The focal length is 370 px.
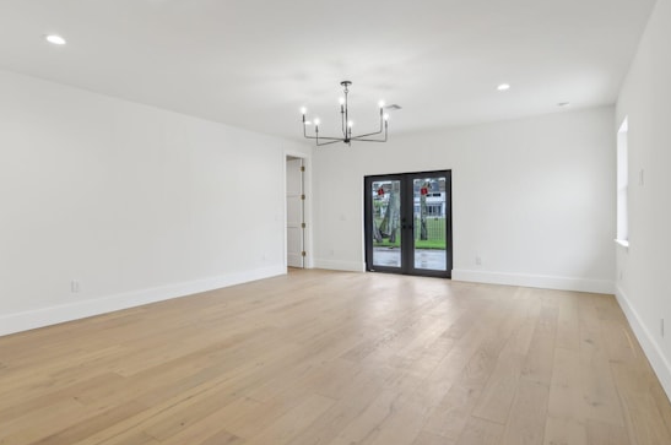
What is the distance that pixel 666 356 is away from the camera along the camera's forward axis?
2.60 m

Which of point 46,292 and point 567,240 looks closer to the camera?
point 46,292

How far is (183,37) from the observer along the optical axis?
306 centimetres

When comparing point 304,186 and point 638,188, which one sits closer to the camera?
point 638,188

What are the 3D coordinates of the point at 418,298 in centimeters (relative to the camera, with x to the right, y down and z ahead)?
(116, 106, 522)

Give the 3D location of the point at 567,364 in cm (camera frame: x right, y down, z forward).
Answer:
(183, 112, 301)

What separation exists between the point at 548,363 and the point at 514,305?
1925 millimetres

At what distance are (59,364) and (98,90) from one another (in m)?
3.13

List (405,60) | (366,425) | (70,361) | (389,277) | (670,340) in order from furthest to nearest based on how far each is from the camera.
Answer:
(389,277)
(405,60)
(70,361)
(670,340)
(366,425)

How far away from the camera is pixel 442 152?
6.78 m

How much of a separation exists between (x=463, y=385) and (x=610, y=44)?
3.26 metres

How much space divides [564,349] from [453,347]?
966 millimetres

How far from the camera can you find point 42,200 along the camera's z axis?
157 inches

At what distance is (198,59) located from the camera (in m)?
3.51

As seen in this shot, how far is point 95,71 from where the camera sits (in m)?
3.76

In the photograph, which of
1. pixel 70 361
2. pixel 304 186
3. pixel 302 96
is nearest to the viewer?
pixel 70 361

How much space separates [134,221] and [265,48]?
3026 millimetres

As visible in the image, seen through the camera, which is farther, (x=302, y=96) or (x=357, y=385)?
(x=302, y=96)

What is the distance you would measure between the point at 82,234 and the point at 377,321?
3614 millimetres

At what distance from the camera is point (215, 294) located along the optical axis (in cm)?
552

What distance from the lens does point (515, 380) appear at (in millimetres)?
2700

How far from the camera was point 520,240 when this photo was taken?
20.1 ft

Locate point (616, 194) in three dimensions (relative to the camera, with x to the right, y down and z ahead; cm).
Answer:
(393, -40, 531)
